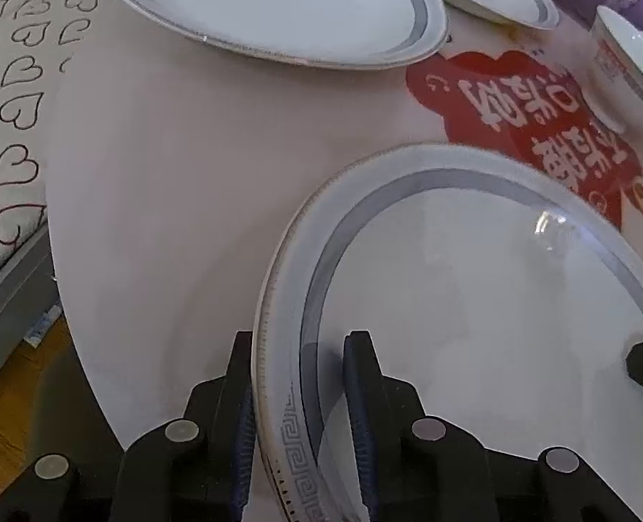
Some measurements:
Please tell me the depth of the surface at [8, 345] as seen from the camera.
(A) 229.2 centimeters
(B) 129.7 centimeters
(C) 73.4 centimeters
(C)
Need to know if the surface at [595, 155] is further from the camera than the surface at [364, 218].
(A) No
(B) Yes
(B)
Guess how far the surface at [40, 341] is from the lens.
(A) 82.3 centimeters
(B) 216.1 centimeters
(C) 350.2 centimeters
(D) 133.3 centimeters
(A)
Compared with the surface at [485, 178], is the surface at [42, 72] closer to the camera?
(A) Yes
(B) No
(B)
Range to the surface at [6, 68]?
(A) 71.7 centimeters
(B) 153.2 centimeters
(A)
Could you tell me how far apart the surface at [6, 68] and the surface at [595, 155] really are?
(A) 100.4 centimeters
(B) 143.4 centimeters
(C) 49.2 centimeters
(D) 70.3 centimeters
(A)
